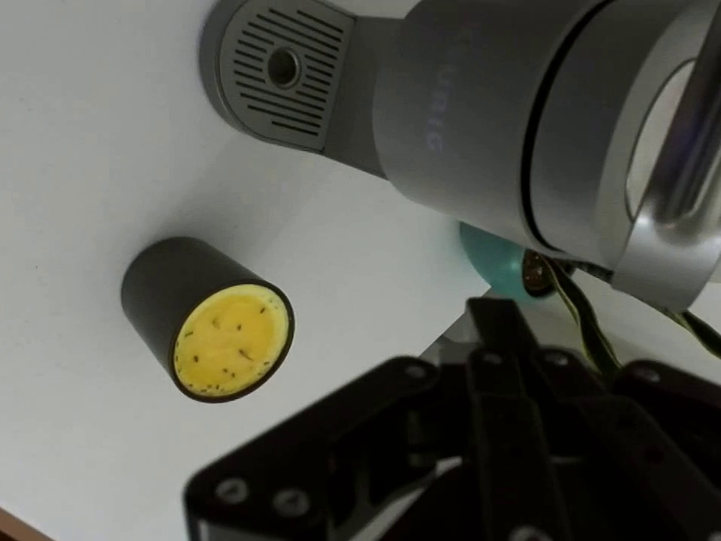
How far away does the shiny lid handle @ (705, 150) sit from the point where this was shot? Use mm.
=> 171 mm.
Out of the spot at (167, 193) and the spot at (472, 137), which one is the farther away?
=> The spot at (167, 193).
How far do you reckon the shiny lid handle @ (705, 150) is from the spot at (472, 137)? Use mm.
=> 96 mm.
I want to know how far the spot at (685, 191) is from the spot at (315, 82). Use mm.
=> 332 mm.
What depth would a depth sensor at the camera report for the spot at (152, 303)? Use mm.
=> 391 mm.
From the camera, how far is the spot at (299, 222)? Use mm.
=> 512 mm.
